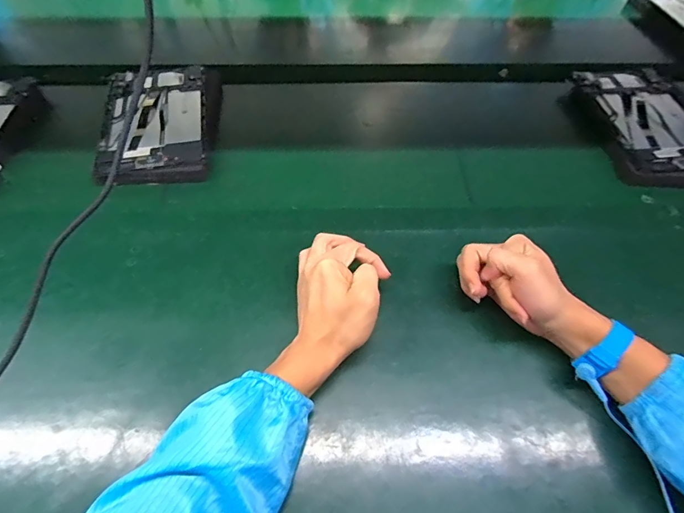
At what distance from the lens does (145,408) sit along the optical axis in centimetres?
37.5

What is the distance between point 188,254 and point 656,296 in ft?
2.132

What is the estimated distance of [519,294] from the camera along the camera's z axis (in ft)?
1.252

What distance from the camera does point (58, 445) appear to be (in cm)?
35.3

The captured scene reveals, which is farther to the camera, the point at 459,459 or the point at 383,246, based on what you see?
the point at 383,246

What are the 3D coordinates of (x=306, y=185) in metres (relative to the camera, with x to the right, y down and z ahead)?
(-0.050, -0.098, 0.534)

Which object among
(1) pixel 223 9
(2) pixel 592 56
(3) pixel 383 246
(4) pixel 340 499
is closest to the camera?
(4) pixel 340 499

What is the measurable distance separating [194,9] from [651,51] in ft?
3.508

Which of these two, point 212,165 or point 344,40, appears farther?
point 344,40

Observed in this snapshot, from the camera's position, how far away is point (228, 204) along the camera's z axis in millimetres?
519

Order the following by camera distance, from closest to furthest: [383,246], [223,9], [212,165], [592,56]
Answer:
[383,246] → [212,165] → [592,56] → [223,9]

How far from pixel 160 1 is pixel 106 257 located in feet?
2.839

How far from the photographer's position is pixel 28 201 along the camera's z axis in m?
0.514

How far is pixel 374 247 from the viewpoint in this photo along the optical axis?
494 mm

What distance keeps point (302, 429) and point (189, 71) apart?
0.619 m

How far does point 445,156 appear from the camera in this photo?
0.596m

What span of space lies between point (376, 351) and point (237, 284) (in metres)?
0.183

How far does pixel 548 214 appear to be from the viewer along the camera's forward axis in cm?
55.0

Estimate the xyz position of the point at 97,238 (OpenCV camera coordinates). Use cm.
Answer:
(-31.4, -2.3, 48.4)

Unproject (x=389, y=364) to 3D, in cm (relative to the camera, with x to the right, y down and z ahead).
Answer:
(5.0, 11.4, 40.9)

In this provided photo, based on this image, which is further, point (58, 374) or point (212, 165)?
point (212, 165)

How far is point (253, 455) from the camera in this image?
29.2 cm

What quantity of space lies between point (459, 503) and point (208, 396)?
0.240m
